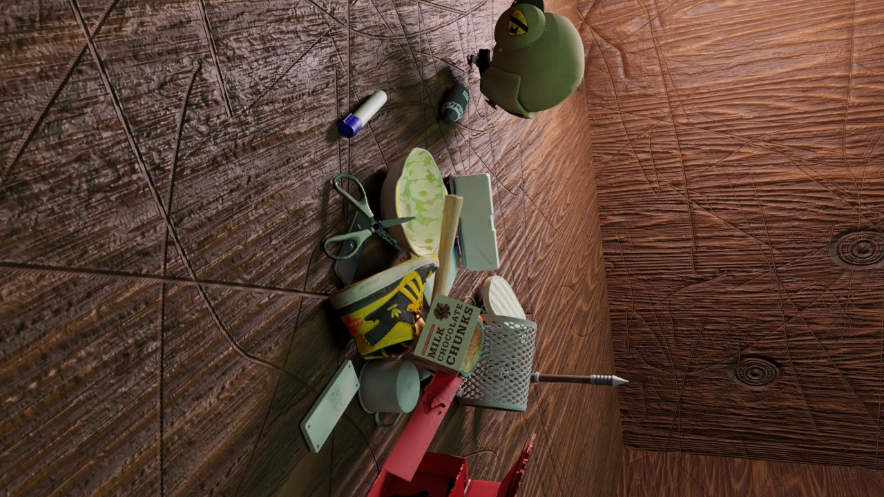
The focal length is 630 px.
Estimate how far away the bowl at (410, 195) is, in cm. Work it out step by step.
Edge pixels: (425, 149), (408, 253)
True size across the view ~ 18.0 cm
Size in pixels = sqrt((425 - 408)**2 + (253 - 149)**2) = 105 px
Distance from the camera = focal length * true size / size in pixels = 630 * 18.0 / 105 = 108.0 cm
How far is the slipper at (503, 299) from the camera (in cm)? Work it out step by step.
Edge pixels: (493, 275), (514, 318)
True size across the view ~ 11.5 cm
Size in pixels = sqrt((514 - 493)**2 + (318 - 275)**2) = 48 px
Distance from the camera = focal length * true size / size in pixels = 630 * 11.5 / 48 = 150.9 cm
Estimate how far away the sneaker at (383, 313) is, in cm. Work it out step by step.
Edge pixels: (332, 306), (438, 260)
True size across the view ~ 17.6 cm
Size in pixels = sqrt((438 - 332)**2 + (306 - 260)**2) = 116 px
Distance from the camera = focal length * true size / size in pixels = 630 * 17.6 / 116 = 95.6 cm
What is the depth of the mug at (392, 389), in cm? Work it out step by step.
Edge pixels: (389, 360), (389, 427)
True size across the view ~ 10.3 cm
Size in pixels = 427 - 360 = 67 px
Distance from the camera = focal length * true size / size in pixels = 630 * 10.3 / 67 = 96.9 cm
